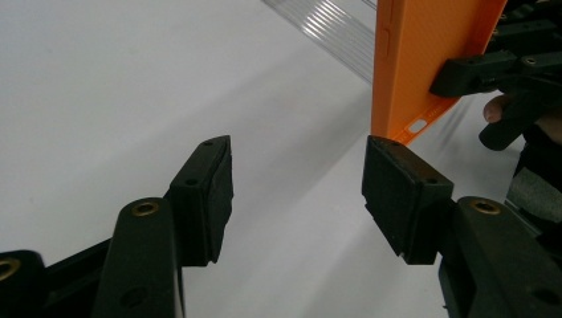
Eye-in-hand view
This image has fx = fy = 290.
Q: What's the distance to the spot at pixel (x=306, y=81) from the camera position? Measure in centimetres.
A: Roughly 31.0 centimeters.
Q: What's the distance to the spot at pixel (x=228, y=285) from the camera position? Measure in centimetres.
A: Roughly 18.9 centimeters.
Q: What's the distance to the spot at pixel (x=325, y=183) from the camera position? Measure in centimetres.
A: Roughly 24.9 centimeters.
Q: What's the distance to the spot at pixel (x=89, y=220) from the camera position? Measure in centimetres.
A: Roughly 18.7 centimeters.
